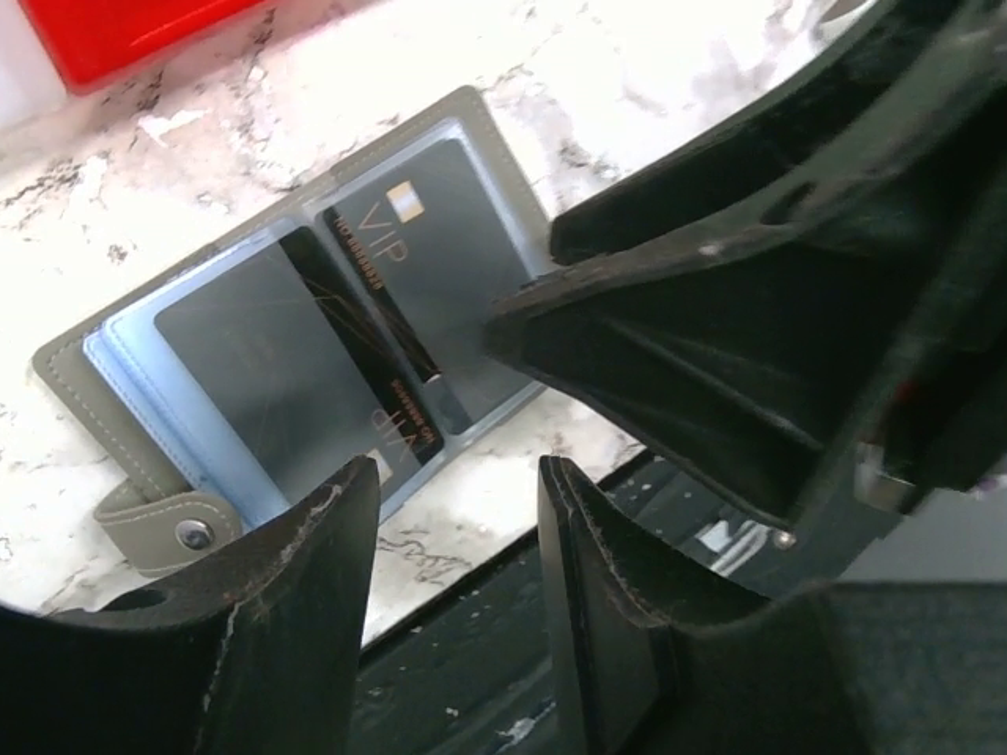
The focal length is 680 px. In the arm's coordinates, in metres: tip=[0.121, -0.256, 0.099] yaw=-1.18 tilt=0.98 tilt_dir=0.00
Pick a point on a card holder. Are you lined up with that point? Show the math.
Card holder: pixel (471, 392)
Where the gripper would land, going straight down: (352, 445)
Gap right in the image ≈ 0.043 m
Gap up in the image ≈ 0.017 m
Image right, in the arm's axes = (cos(yaw), sin(yaw)) = (cos(-1.18), sin(-1.18)) = (0.381, -0.925)
Image up, in the arm's axes = (-sin(yaw), cos(yaw)) = (0.925, 0.381)
Move = gap right × image right + gap up × image up = 0.043 × (0.381, -0.925) + 0.017 × (0.925, 0.381) = (0.032, -0.033) m
Goal = tip + move = (0.121, -0.256) + (0.032, -0.033) = (0.153, -0.289) m
Length of the move = √(0.032² + (-0.033)²) = 0.046 m
Lined up (within 0.02 m)? 0.046 ≥ 0.02, so no
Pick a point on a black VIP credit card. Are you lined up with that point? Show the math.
Black VIP credit card: pixel (416, 227)
Where the gripper would land, going straight down: (352, 445)
Gap right in the image ≈ 0.021 m
Gap up in the image ≈ 0.070 m
Image right, in the arm's axes = (cos(yaw), sin(yaw)) = (cos(-1.18), sin(-1.18)) = (0.381, -0.925)
Image up, in the arm's axes = (-sin(yaw), cos(yaw)) = (0.925, 0.381)
Move = gap right × image right + gap up × image up = 0.021 × (0.381, -0.925) + 0.070 × (0.925, 0.381) = (0.073, 0.007) m
Goal = tip + move = (0.121, -0.256) + (0.073, 0.007) = (0.194, -0.249) m
Length of the move = √(0.073² + 0.007²) = 0.073 m
Lined up (within 0.02 m)? 0.073 ≥ 0.02, so no
